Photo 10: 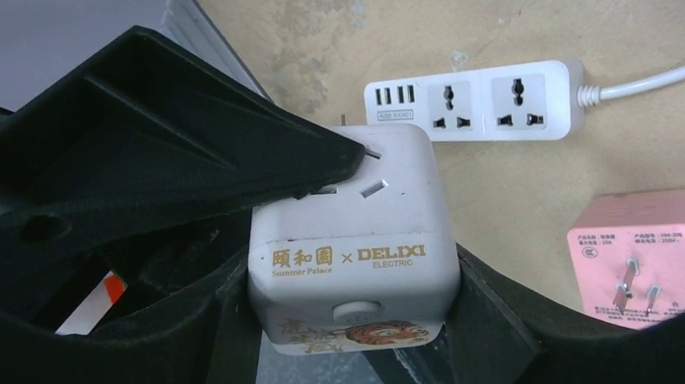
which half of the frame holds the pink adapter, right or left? Right
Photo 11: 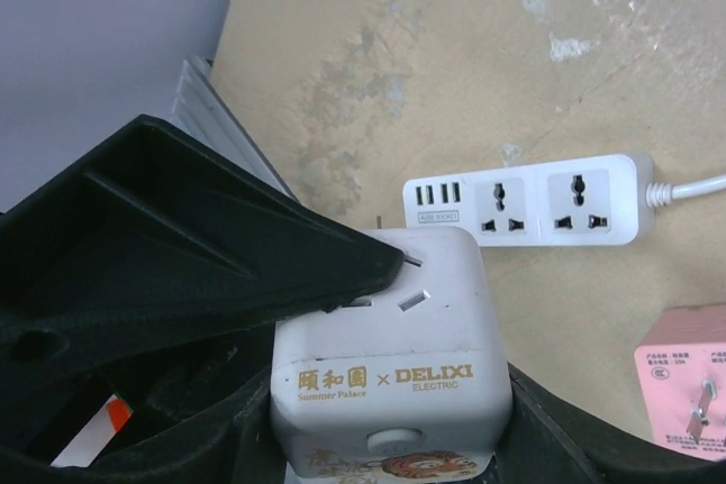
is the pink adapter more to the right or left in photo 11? Right
